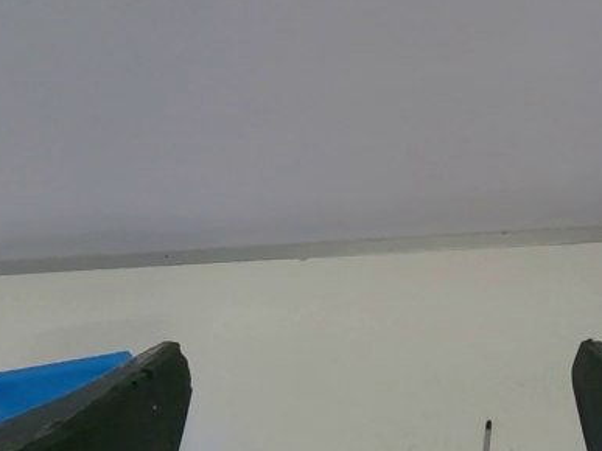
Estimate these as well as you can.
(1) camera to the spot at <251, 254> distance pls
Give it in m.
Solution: 0.811 m
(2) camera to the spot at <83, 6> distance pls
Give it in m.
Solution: 0.603 m
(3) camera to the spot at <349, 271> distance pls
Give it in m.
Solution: 0.764 m
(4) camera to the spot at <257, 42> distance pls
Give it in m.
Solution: 0.613 m
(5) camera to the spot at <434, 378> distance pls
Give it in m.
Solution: 0.651 m
